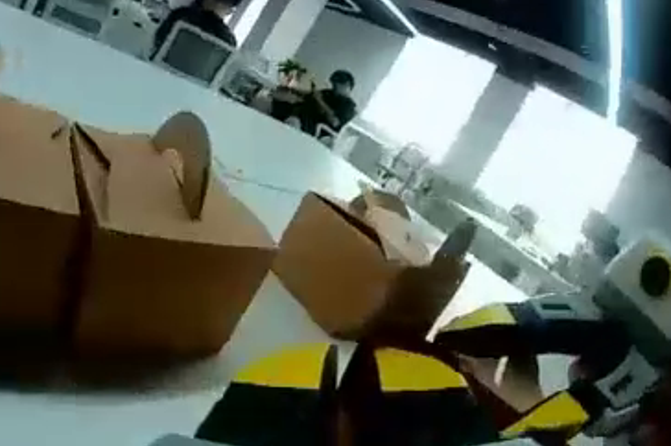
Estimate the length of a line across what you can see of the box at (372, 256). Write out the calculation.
True size ≈ 12.3 cm
Opposite edges: (348, 335), (392, 196)
Size in pixels = √((392 - 348)² + (335 - 196)²) = 146 px
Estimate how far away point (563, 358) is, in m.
0.547
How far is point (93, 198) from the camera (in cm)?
12.5
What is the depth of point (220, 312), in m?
0.183
